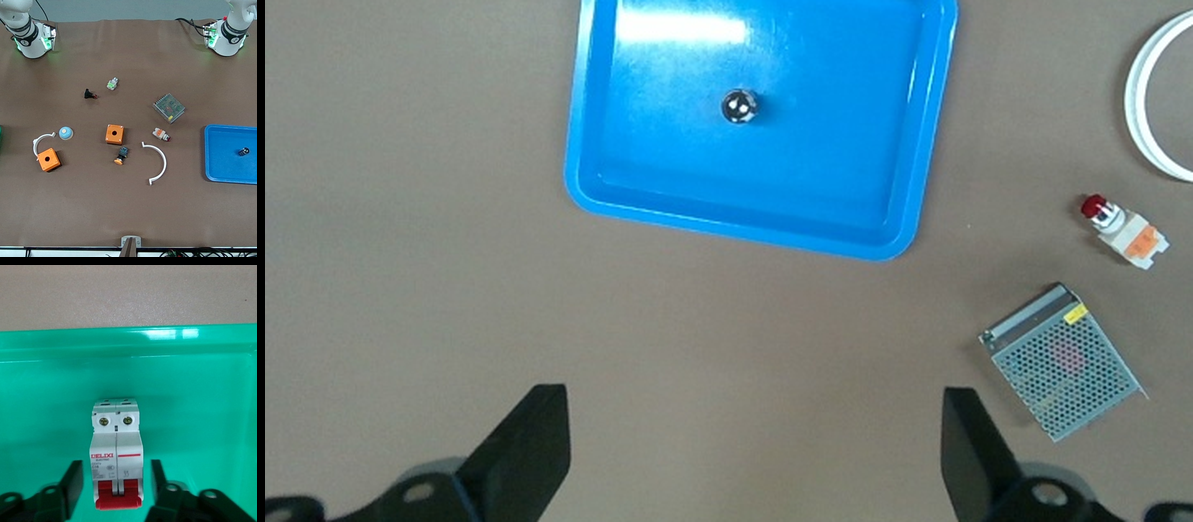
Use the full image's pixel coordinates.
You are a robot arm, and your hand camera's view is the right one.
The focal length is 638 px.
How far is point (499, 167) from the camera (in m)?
0.626
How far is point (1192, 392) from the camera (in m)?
0.635
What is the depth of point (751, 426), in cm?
65.8
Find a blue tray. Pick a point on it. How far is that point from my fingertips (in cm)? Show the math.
Where the fingertips would meet: at (754, 423), depth ≈ 16.4 cm
Blue tray: at (600, 176), depth ≈ 62.0 cm
Ahead = object depth − fingertip depth = 62.0 − 16.4 = 45.6 cm
Right of the fingertips ≈ -18.0 cm
Down from the fingertips ≈ -6.8 cm
Total distance = √(ahead² + right² + down²) = √(45.6² + (-18.0)² + (-6.8)²) = 49.5 cm
